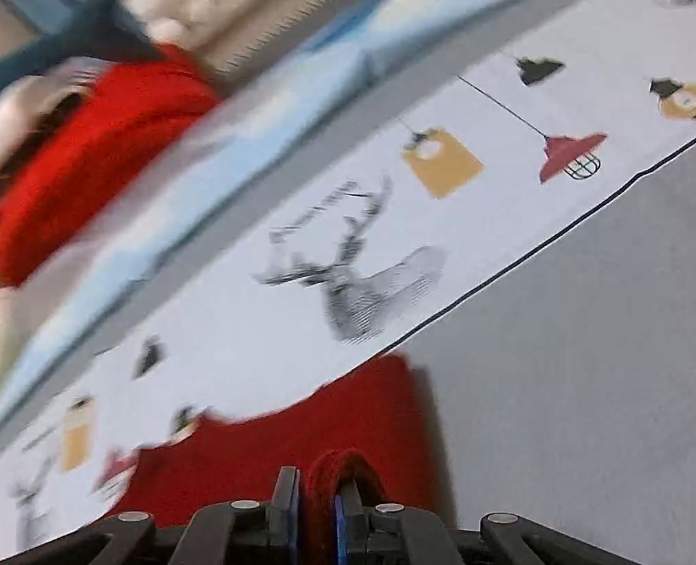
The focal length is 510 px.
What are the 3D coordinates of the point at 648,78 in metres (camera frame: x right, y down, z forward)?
(0.295, -0.212, 0.419)

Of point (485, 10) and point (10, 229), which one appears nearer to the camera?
point (485, 10)

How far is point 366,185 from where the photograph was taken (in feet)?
1.89

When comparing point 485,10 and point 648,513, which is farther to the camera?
point 485,10

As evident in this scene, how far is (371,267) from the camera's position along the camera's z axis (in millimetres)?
489

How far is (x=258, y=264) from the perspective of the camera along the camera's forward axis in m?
0.61

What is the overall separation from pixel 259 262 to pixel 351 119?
24.5 centimetres

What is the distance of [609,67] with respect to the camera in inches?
18.10

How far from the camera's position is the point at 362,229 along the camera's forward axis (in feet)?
1.75

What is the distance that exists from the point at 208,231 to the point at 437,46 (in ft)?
1.43

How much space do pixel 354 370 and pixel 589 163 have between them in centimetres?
27.2

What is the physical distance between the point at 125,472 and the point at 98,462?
0.08 meters

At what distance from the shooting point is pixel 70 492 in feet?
1.91

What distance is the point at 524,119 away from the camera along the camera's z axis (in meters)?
0.49

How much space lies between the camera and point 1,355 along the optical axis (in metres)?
0.90

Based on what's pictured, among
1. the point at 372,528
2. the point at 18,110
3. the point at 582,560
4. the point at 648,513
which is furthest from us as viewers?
the point at 18,110

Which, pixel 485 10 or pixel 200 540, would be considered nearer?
pixel 200 540

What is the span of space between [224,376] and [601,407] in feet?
1.24

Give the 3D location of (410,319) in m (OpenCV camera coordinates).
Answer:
(0.051, 0.030, 0.423)

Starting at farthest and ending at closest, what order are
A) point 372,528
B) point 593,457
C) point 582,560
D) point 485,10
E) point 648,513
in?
point 485,10 > point 593,457 > point 648,513 > point 372,528 > point 582,560

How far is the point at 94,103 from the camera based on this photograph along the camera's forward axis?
0.86m

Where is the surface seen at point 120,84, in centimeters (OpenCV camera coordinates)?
(-42.9, -40.2, 88.3)

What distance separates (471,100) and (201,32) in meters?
0.93
